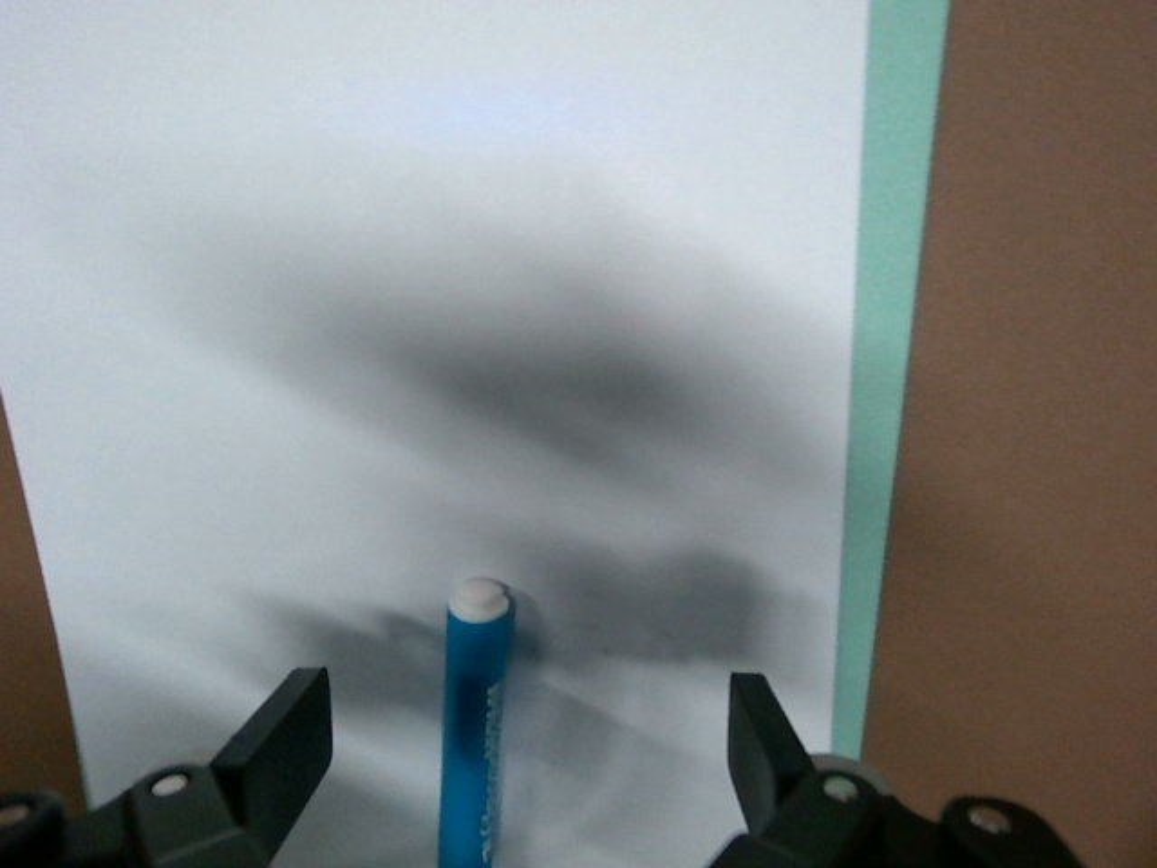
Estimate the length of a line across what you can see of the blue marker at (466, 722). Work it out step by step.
True size ≈ 1.5 cm
Edge pixels: (443, 721), (500, 725)
Size in the image = √((500 − 443)² + (725 − 721)²) = 57 px
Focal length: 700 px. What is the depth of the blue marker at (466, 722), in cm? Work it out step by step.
Distance = focal length × true size / size in the image = 700 × 1.5 / 57 = 18.4 cm
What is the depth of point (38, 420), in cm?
17.4
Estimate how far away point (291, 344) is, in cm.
16.8
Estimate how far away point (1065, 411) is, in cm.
17.1
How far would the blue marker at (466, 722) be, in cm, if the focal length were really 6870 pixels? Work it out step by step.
Distance = focal length × true size / size in the image = 6870 × 1.5 / 57 = 180.8 cm
